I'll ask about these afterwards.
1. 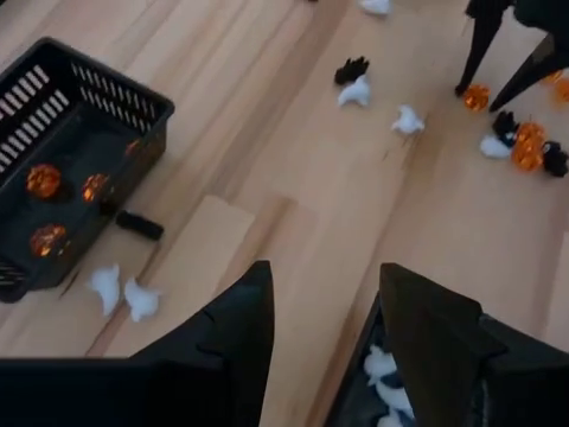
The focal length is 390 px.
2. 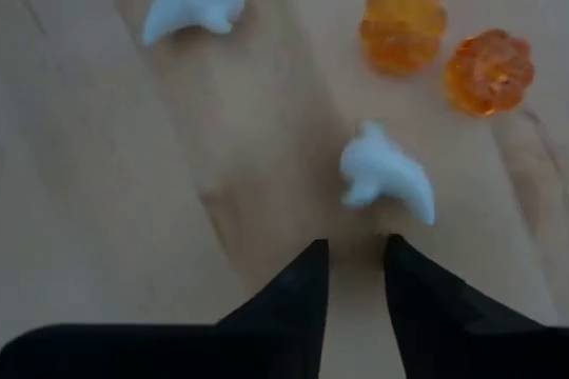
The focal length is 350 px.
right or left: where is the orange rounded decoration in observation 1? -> right
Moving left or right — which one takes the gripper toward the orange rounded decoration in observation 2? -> right
